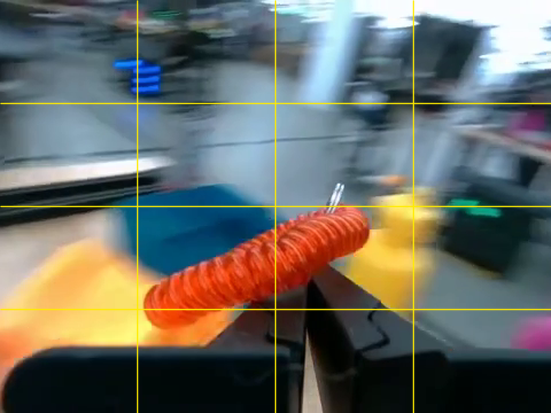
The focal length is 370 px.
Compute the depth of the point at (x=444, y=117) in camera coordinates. 10.5 feet
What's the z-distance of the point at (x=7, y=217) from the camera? 1.6 feet
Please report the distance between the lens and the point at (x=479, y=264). 8.8 feet
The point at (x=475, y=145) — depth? 9.7 feet
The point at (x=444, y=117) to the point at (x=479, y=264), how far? 4.2 feet
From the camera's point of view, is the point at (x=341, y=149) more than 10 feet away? Yes
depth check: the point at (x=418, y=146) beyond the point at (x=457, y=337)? Yes
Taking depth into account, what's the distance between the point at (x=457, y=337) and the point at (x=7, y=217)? 6.7 feet
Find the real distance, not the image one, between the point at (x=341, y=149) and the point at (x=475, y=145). 5.8 feet
